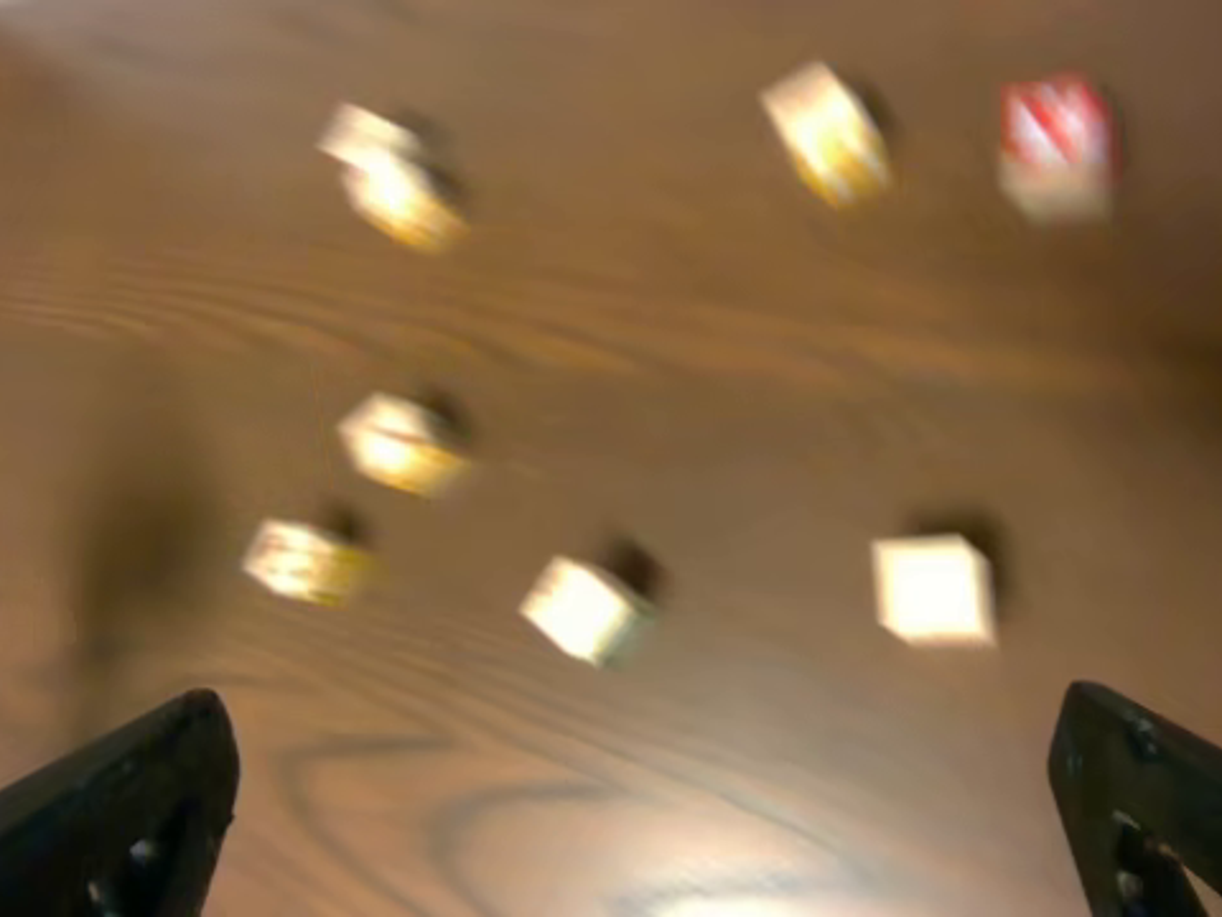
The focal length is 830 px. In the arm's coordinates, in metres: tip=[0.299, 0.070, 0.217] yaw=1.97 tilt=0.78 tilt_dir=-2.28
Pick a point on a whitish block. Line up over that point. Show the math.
Whitish block: pixel (930, 569)
Where the gripper would land: (883, 698)
Offset right in the picture: about 0.021 m
Offset up in the picture: about 0.043 m
Picture right, in the arm's axes = (cos(yaw), sin(yaw)) = (cos(1.97), sin(1.97)) = (-0.389, 0.921)
Picture up, in the arm's axes = (-sin(yaw), cos(yaw)) = (-0.921, -0.389)
Move = offset right * picture right + offset up * picture up = 0.021 * (-0.389, 0.921) + 0.043 * (-0.921, -0.389) = (-0.048, 0.003) m
Target = tip + move = (0.299, 0.070) + (-0.048, 0.003) = (0.251, 0.073) m
Distance to move = sqrt((-0.048)^2 + 0.003^2) = 0.048 m
Lined up already (within 0.02 m)? 0.048 >= 0.02, so no
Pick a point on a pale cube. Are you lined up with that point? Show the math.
Pale cube: pixel (304, 561)
Where the gripper would land: (883, 698)
Offset right in the picture: about -0.268 m
Offset up in the picture: about 0.060 m
Picture right, in the arm's axes = (cos(yaw), sin(yaw)) = (cos(1.97), sin(1.97)) = (-0.389, 0.921)
Picture up, in the arm's axes = (-sin(yaw), cos(yaw)) = (-0.921, -0.389)
Move = offset right * picture right + offset up * picture up = -0.268 * (-0.389, 0.921) + 0.060 * (-0.921, -0.389) = (0.049, -0.270) m
Target = tip + move = (0.299, 0.070) + (0.049, -0.270) = (0.348, -0.200) m
Distance to move = sqrt(0.049^2 + (-0.270)^2) = 0.274 m
Lined up (within 0.02 m)? 0.274 >= 0.02, so no
